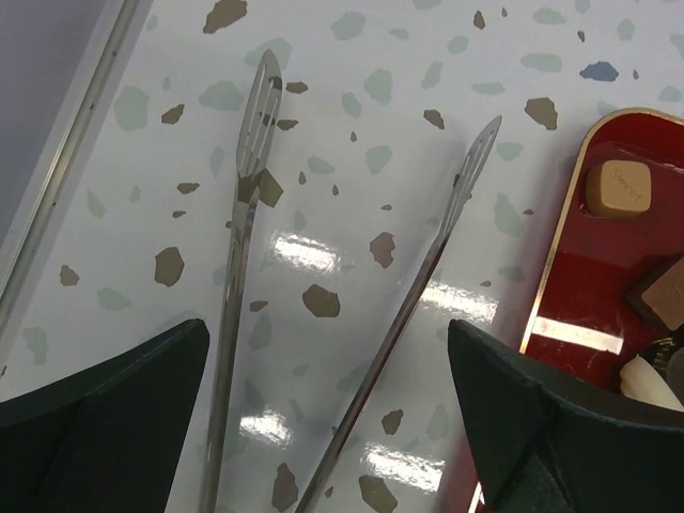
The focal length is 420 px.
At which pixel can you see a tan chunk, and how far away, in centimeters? 619,187, 19.4 centimetres
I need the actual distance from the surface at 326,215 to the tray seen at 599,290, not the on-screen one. 13.6 centimetres
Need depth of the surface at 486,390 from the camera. 10.9 centimetres
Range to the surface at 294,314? 19.8 centimetres
